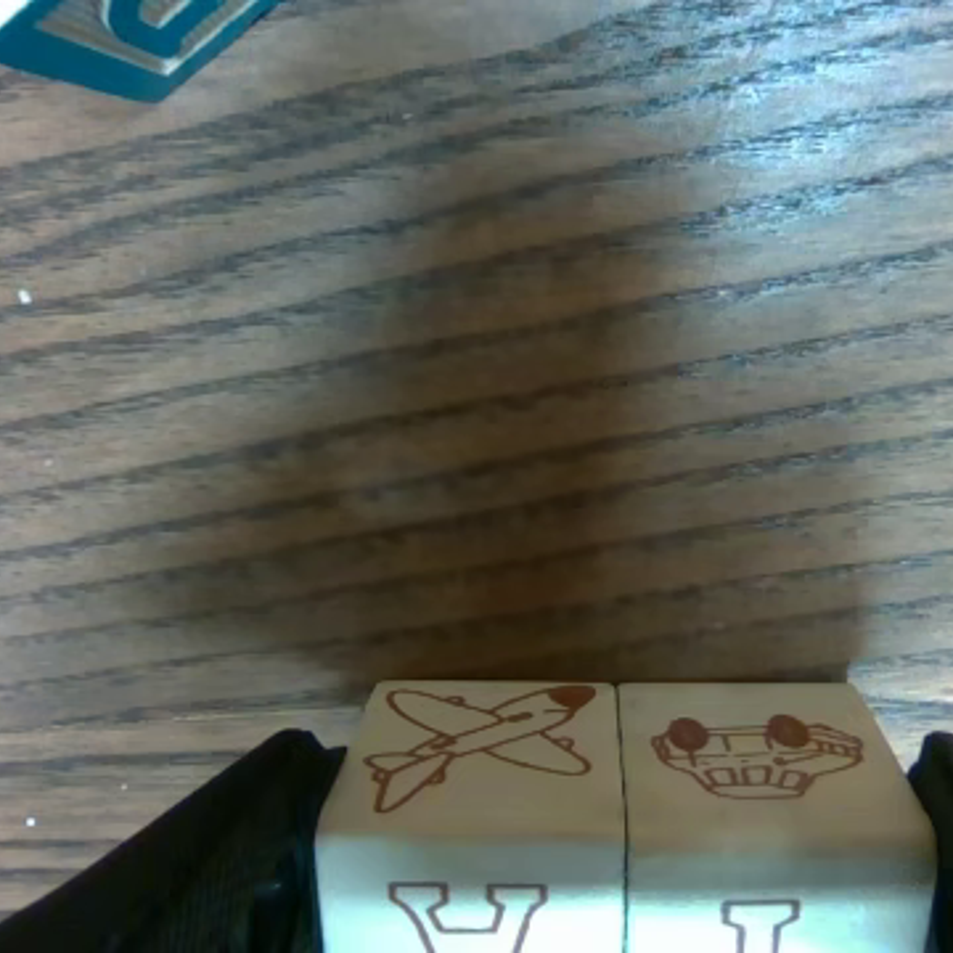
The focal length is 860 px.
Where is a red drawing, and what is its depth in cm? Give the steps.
Location: (747, 763)
Edges: (660, 757), (861, 757)
Apparent span = 861 - 660 = 201 px
Physical span ~ 2.2 cm
Distance = focal length * physical span / apparent span = 860 * 2.2 / 201 = 9.4 cm
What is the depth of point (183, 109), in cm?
9.1
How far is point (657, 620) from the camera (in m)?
0.109
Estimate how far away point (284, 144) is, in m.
0.092
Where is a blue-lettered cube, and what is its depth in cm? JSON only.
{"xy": [125, 48], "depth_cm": 7.6}
